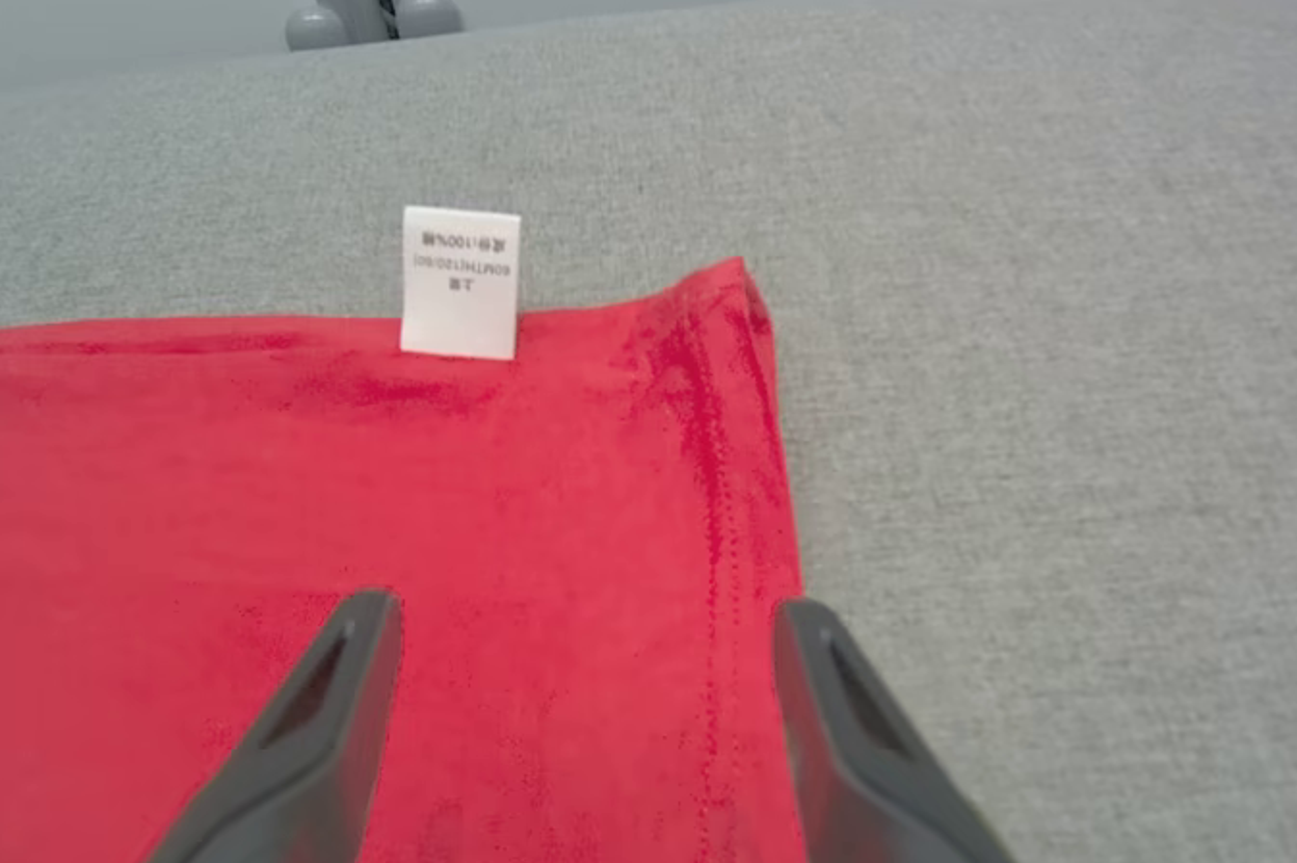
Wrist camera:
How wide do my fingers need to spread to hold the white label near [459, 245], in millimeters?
25 mm
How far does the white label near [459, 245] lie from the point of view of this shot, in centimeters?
19.9 cm
